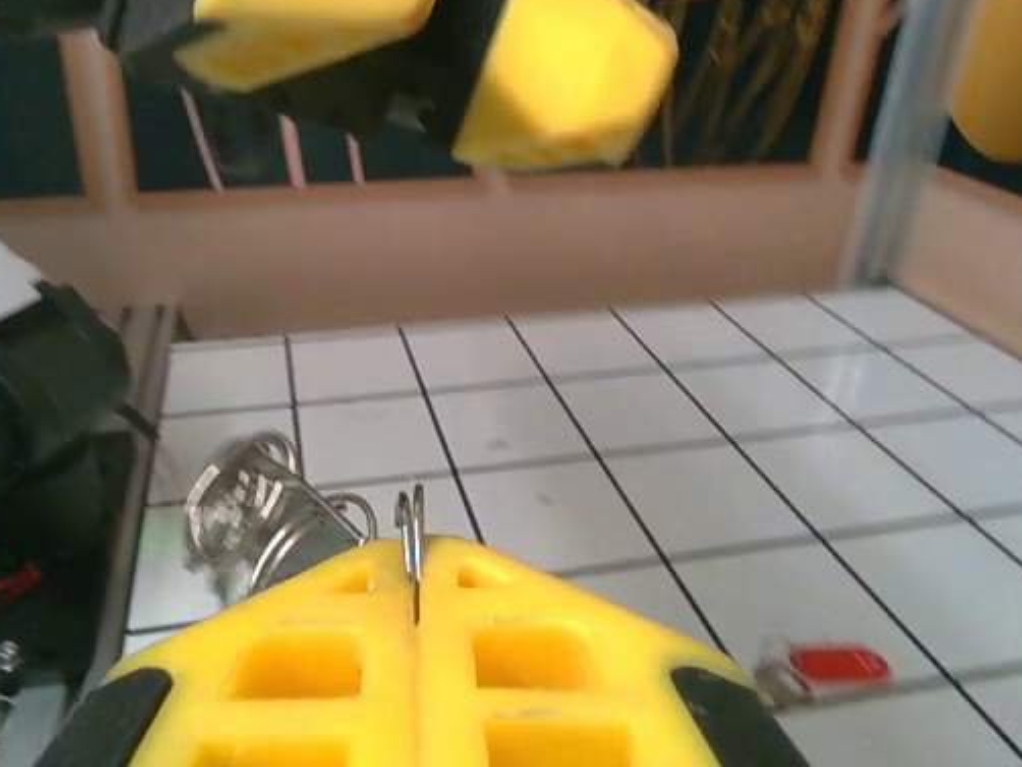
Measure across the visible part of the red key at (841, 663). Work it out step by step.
Actual size ≈ 4.7 cm
Endpoints: (790, 663), (886, 663)
Size in pixels = 886 − 790 = 96 px
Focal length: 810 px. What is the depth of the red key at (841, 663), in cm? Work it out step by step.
Depth = focal length × actual size ÷ size in pixels = 810 × 4.7 ÷ 96 = 39.7 cm
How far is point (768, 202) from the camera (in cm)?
81.5
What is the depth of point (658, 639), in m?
0.067
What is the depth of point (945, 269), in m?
0.781
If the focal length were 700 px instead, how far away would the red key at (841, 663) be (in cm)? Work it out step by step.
Depth = focal length × actual size ÷ size in pixels = 700 × 4.7 ÷ 96 = 34.3 cm
